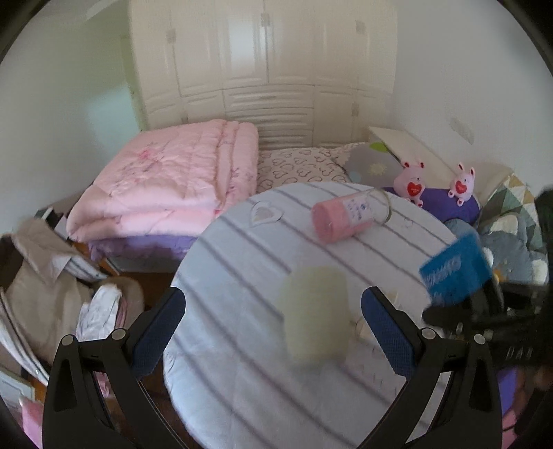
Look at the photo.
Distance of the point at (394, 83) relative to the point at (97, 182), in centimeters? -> 242.4 cm.
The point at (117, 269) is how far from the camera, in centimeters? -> 107.2 cm.
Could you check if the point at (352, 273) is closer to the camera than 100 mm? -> No.
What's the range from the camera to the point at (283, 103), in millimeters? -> 1626 mm.
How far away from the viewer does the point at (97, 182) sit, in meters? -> 0.862 m.
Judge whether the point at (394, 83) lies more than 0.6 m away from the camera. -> Yes.
